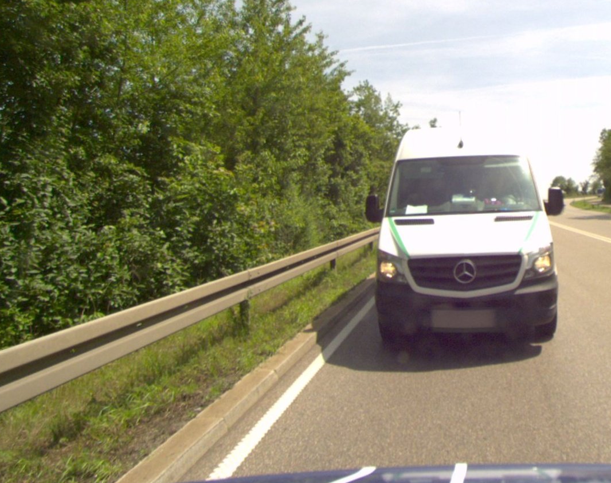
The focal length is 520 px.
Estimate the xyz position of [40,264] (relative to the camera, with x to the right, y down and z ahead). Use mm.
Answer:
(-2828, 225, 7245)

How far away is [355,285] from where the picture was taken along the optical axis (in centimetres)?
996

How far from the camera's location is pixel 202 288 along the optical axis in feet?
31.5

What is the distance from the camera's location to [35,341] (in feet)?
23.3

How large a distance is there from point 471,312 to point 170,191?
617 centimetres

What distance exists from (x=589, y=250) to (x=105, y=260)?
1231 cm

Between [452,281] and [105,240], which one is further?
[105,240]

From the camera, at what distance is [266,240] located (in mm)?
12492

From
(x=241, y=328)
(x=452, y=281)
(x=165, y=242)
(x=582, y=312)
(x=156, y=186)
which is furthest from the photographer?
(x=156, y=186)

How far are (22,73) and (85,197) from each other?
2708mm

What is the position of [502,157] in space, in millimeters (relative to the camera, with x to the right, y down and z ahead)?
(2444, -1026, 6028)

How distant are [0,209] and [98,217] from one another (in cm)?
177

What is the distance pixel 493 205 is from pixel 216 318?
3.63 m

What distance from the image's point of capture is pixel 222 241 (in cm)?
957

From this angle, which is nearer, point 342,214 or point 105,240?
point 105,240

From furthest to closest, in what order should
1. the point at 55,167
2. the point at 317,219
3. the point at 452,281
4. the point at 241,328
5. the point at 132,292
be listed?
the point at 317,219 → the point at 132,292 → the point at 55,167 → the point at 241,328 → the point at 452,281

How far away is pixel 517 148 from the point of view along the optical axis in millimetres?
6378

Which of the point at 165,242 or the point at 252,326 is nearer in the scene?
the point at 252,326

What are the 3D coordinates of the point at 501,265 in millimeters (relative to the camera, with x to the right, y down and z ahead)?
(1936, 249, 4863)

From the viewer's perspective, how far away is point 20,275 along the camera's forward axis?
260 inches

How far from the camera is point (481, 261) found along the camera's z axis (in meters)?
4.93

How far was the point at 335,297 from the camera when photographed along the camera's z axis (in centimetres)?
902

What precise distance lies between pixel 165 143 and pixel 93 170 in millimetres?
1289
